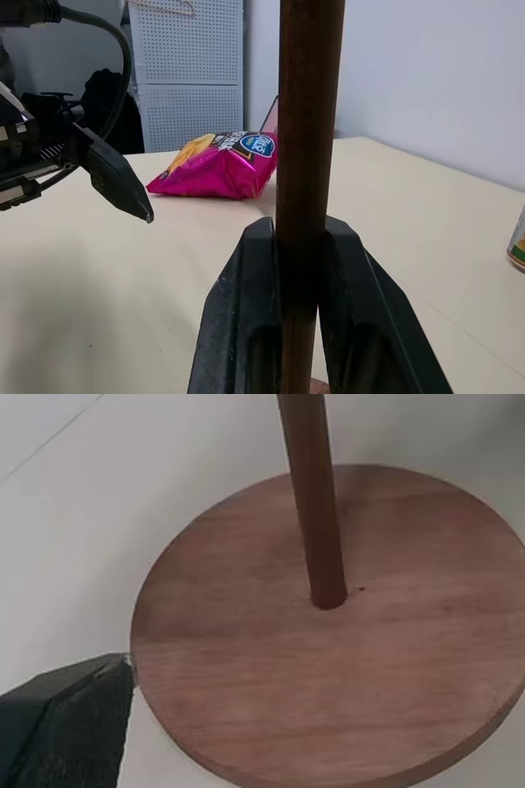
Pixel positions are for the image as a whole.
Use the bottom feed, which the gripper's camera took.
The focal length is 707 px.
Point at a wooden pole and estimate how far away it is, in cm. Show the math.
Pixel: (305, 450)
Endpoints: (287, 449), (329, 443)
Size in the image = √((329 - 287)² + (449 - 443)²) = 42 px
Actual size ≈ 1.1 cm
Distance = focal length × actual size / size in the image = 707 × 1.1 / 42 = 18.5 cm
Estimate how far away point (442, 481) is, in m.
0.27
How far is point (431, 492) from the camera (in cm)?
26.3
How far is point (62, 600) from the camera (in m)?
0.27
